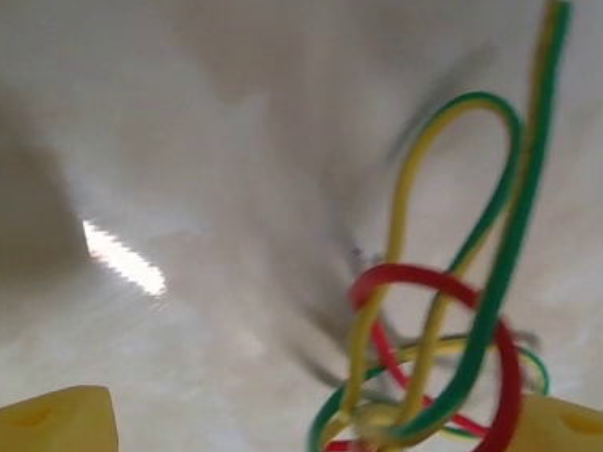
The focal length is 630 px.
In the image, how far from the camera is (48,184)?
0.305 ft

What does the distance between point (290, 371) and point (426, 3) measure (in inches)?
3.21

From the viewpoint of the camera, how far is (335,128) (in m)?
0.106

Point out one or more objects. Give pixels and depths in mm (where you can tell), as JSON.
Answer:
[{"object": "cables", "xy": [434, 396]}, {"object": "table", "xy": [122, 43], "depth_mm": 85}]

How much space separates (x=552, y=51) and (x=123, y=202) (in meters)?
0.077

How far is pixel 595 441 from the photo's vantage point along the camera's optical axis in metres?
0.076

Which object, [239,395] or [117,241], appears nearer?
[117,241]

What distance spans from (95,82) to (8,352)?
0.170 ft

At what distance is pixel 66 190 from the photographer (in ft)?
0.311

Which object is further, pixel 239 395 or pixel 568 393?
pixel 568 393

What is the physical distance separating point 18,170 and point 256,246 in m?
0.042

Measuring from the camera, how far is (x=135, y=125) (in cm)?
9.3

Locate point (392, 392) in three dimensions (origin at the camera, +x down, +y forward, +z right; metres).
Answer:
(0.041, 0.157, 0.022)

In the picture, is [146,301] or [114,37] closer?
[114,37]

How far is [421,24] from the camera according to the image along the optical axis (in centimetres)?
10.0

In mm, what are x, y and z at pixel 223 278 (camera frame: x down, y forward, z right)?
(10, 116, -14)

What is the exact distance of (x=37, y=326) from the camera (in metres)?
0.108

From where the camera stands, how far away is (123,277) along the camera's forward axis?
0.108 meters
